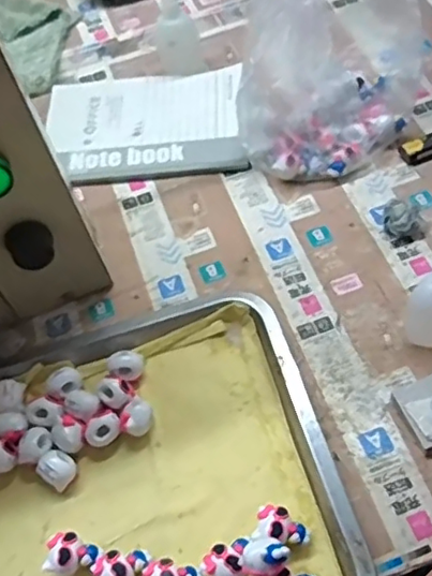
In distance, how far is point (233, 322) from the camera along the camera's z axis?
0.48 meters

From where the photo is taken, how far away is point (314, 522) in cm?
38.1

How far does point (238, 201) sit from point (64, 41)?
0.31 m

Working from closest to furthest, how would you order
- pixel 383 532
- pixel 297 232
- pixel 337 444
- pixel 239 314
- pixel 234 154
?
pixel 383 532, pixel 337 444, pixel 239 314, pixel 297 232, pixel 234 154

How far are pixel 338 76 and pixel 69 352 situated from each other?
325mm

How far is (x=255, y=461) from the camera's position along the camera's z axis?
1.360ft

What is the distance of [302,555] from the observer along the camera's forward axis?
37.0 cm

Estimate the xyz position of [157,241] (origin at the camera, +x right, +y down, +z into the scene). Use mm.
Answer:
(-49, -37, 550)

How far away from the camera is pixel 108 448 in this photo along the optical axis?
1.426 feet

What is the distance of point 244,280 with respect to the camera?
20.16 inches

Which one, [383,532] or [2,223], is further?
[2,223]

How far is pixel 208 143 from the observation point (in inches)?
23.74

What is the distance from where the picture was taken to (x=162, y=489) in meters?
0.41

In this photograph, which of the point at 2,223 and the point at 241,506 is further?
the point at 2,223

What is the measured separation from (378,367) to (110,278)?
0.23m

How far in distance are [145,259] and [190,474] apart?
198 millimetres

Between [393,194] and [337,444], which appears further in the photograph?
[393,194]

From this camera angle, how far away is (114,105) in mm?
655

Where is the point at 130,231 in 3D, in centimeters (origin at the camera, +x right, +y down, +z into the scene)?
(-7.3, -4.6, 56.2)

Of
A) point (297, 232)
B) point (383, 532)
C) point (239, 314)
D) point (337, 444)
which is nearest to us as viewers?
point (383, 532)

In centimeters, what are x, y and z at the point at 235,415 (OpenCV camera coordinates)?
(1.4, 9.1, 43.6)

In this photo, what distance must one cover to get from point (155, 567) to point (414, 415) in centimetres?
19.6

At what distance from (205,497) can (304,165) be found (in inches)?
11.94
